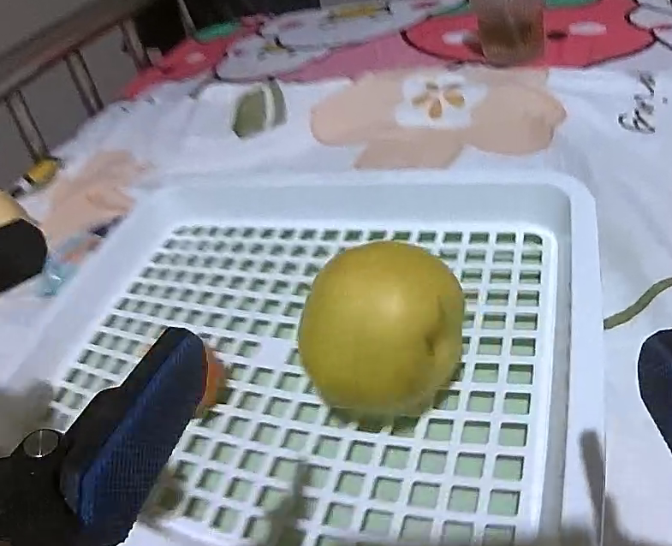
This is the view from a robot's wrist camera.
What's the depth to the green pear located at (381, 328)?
That's 0.191 meters.
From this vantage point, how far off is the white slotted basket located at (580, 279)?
0.220 meters or so.
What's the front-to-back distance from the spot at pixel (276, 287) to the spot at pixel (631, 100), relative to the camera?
Around 0.054 meters, I think.
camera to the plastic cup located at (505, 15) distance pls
It's roughly 0.454 meters from the lens.
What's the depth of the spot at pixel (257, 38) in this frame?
The spot at pixel (257, 38) sits about 0.779 meters away.
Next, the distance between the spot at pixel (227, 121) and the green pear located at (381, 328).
It's about 0.388 meters.
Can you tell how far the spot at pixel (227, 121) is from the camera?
Maybe 0.515 meters.
